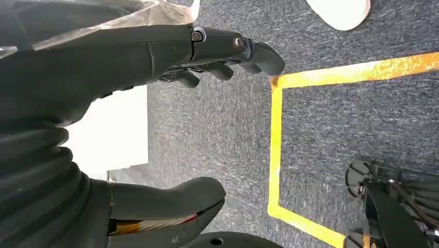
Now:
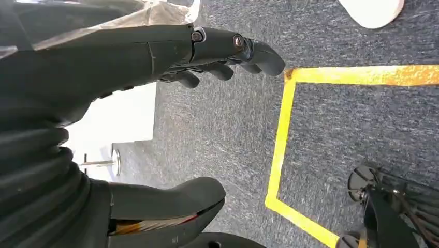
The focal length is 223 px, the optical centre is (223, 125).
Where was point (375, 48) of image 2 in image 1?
[352, 48]
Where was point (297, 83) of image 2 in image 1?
[284, 90]
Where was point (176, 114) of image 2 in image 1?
[170, 134]
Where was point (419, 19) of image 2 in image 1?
[386, 17]
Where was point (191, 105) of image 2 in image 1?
[184, 123]
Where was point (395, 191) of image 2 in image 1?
[391, 181]
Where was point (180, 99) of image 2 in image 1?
[173, 119]
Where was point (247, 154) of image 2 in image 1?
[243, 165]
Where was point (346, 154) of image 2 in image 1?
[340, 152]
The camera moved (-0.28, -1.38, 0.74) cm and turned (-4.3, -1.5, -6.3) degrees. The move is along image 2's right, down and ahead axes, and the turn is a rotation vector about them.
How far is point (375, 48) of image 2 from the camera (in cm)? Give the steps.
Match in image 1: (352, 48)
Lens distortion: small
Without the rotation = (352, 48) rotated by (4.3, 1.5, 6.3) degrees = (373, 43)
Shift in y = 43 - 48 = -5 px, too small to triangulate
Estimated depth: about 50.3 cm
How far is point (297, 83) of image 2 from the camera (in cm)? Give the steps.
Match in image 1: (284, 90)
Lens distortion: small
Without the rotation = (284, 90) rotated by (4.3, 1.5, 6.3) degrees = (296, 80)
Shift in y = 80 - 83 = -3 px, too small to triangulate
Estimated depth: about 67.3 cm
